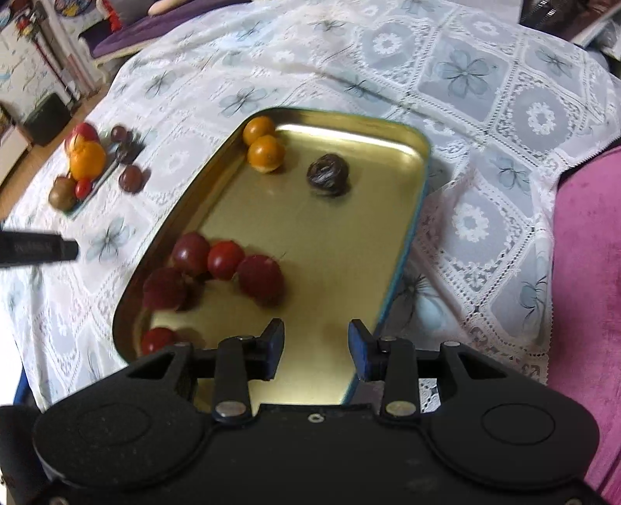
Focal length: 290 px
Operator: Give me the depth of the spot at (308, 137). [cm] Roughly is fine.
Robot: 32 cm.
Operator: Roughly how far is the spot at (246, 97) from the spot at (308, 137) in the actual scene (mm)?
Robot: 148 mm.
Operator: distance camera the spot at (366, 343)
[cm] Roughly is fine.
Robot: 10 cm.
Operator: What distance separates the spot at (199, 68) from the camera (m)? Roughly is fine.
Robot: 0.45 m.
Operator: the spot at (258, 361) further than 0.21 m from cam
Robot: No.
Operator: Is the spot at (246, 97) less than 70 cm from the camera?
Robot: Yes.
